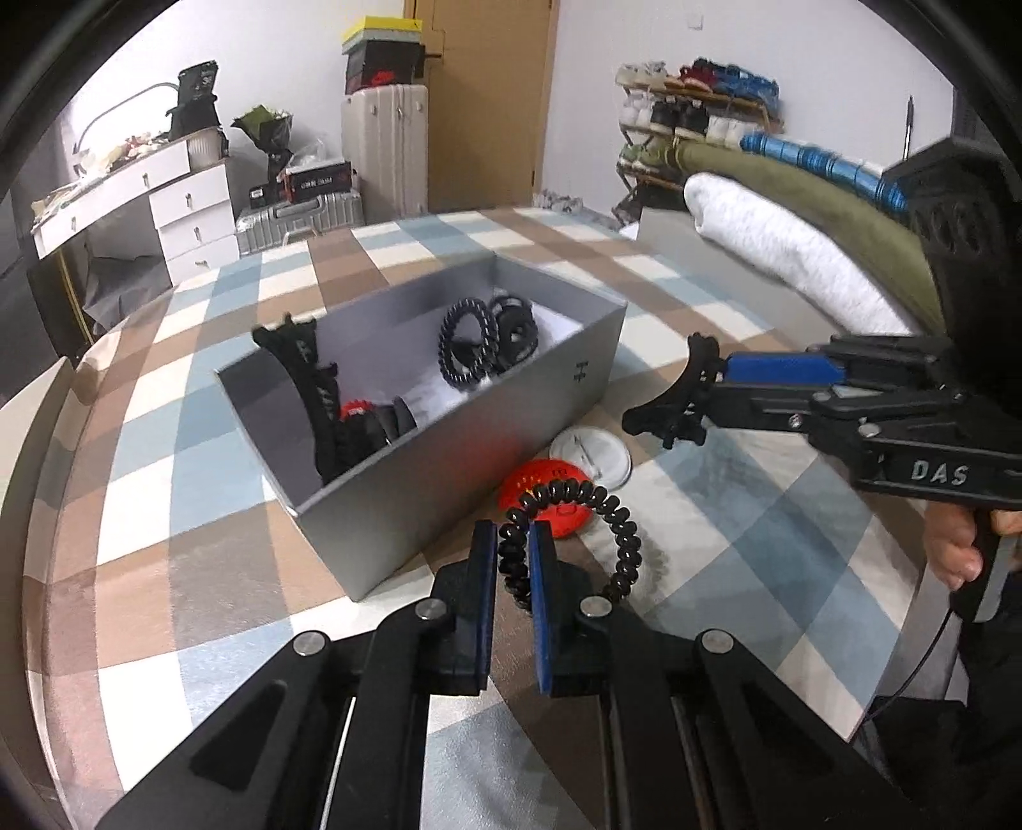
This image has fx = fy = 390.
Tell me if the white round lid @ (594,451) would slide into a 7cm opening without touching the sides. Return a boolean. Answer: True
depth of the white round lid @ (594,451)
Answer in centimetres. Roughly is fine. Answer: About 20cm.
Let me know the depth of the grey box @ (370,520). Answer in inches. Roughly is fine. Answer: Looks like 5in.
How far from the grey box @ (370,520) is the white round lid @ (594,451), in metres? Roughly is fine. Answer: My estimate is 0.12m.
